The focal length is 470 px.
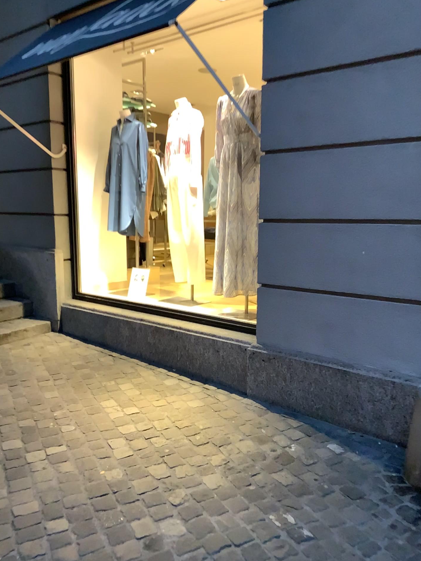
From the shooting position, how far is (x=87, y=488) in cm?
206

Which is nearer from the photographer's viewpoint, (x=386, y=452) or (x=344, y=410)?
(x=386, y=452)

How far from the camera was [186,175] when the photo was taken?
3952mm

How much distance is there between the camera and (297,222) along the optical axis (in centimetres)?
277

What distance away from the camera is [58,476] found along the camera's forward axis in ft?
7.00

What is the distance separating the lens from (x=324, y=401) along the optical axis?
2756 mm

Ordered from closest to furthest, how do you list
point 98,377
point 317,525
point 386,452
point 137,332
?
1. point 317,525
2. point 386,452
3. point 98,377
4. point 137,332

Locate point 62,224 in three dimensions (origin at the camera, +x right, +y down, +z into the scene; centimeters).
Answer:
(-134, -51, 429)

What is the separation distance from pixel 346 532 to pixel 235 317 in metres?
1.80

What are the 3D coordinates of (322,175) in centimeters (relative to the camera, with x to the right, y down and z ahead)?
(62, -59, 264)

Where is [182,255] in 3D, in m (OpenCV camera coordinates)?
(-0.24, -0.22, 4.07)

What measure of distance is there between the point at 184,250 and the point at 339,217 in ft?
5.63

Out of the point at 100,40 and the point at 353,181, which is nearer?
the point at 353,181

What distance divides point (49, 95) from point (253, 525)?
3843mm

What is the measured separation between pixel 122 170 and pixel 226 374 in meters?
2.18

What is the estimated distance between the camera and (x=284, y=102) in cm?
274

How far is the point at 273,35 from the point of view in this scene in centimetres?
269

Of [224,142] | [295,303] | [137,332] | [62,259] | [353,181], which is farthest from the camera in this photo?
[62,259]

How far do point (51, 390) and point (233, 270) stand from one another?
5.00ft

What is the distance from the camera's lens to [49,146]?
13.7 feet

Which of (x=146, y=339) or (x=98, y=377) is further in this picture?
(x=146, y=339)

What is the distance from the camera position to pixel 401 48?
2.30 metres

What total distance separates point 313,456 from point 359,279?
3.14 feet
